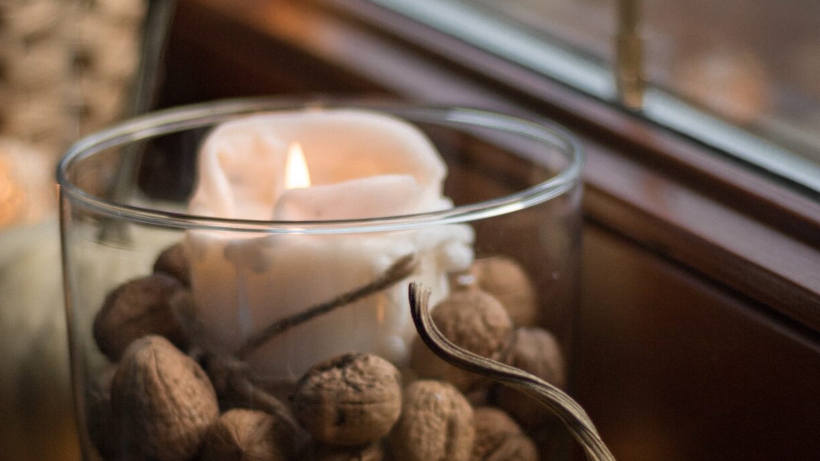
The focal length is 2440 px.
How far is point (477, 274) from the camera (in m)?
0.713
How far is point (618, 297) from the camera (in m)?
0.799
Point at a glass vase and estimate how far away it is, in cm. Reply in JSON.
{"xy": [307, 347], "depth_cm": 69.5}
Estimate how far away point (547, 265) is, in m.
0.739
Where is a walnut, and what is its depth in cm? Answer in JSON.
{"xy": [161, 402], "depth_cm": 70.2}
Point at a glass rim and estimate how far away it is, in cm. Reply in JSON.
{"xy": [313, 105], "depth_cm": 81.7}
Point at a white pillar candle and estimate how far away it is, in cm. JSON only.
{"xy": [305, 258], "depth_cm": 68.9}
